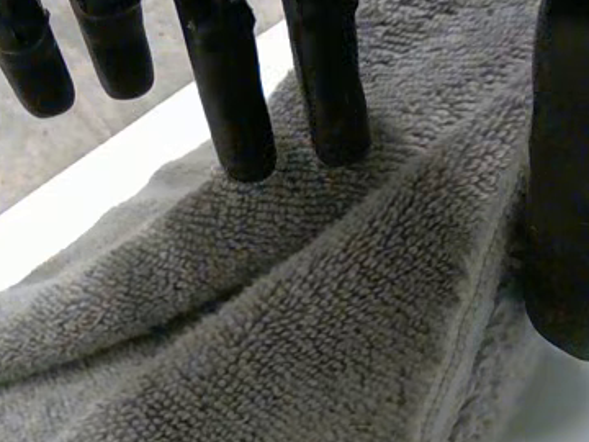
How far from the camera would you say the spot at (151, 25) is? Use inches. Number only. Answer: 27.0
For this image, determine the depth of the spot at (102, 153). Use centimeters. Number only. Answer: 63.6
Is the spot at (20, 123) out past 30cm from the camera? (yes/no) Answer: yes
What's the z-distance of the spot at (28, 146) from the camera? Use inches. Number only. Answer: 25.1
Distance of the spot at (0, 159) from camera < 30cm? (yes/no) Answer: no
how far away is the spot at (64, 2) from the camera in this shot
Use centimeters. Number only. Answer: 64.1
